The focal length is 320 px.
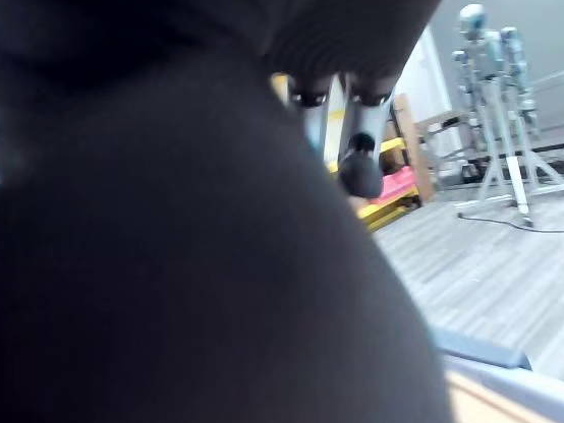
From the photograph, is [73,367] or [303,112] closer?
[73,367]

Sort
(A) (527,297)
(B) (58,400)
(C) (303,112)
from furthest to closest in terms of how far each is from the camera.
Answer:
(A) (527,297) → (C) (303,112) → (B) (58,400)

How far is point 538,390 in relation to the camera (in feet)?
0.89

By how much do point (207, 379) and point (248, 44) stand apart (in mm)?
59

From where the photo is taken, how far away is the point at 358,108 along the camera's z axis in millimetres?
109

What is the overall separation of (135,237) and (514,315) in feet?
4.59

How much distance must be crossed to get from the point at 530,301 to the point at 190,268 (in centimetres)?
146.2

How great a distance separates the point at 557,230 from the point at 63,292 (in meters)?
1.97

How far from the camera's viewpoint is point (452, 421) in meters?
0.06

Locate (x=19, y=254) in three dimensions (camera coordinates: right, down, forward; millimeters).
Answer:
(-34, 6, 41)

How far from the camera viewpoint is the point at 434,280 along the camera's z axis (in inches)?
56.73

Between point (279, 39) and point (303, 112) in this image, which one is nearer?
point (279, 39)

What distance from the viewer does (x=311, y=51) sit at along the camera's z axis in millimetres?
82

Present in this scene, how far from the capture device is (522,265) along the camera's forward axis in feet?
4.40

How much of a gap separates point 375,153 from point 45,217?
10.6 centimetres

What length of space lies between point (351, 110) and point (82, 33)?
0.276 feet

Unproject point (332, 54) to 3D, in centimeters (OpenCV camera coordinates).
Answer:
(1.3, -4.1, 8.4)

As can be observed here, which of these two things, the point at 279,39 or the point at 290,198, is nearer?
the point at 290,198

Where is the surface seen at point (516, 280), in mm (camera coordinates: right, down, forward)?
(934, 274, 1276)

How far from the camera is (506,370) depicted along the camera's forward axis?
302 mm

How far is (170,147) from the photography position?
48mm

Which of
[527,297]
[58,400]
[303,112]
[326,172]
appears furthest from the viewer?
[527,297]

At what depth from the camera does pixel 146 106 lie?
0.162ft
